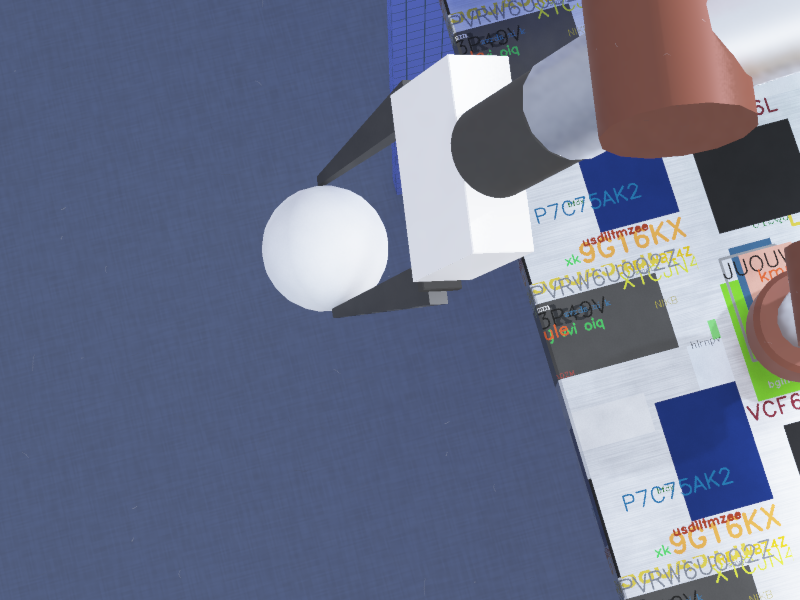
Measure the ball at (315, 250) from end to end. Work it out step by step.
Real span ~ 6.5 cm
Endpoints: (269, 276), (378, 215)
Apparent span = sqrt((378 - 269)**2 + (276 - 215)**2) = 125 px
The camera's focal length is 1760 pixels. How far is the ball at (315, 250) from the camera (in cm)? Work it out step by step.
Distance = focal length * real span / apparent span = 1760 * 6.5 / 125 = 91.5 cm
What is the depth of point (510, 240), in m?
0.76
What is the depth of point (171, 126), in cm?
216.4
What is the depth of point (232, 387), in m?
2.08
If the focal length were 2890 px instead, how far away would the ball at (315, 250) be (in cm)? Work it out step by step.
Distance = focal length * real span / apparent span = 2890 * 6.5 / 125 = 150.3 cm
